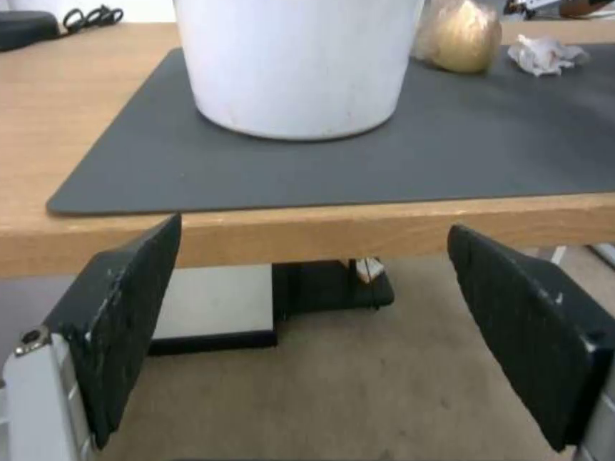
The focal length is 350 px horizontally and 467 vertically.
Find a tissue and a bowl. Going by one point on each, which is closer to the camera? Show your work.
Tissue: at (544, 53), depth ≈ 43.7 cm
Bowl: at (300, 56), depth ≈ 23.2 cm
Comparison: 23.2 < 43.7
Answer: bowl
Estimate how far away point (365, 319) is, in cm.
123.1
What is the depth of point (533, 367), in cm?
8.7
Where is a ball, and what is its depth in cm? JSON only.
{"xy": [459, 31], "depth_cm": 41.0}
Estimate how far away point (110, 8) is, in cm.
77.7
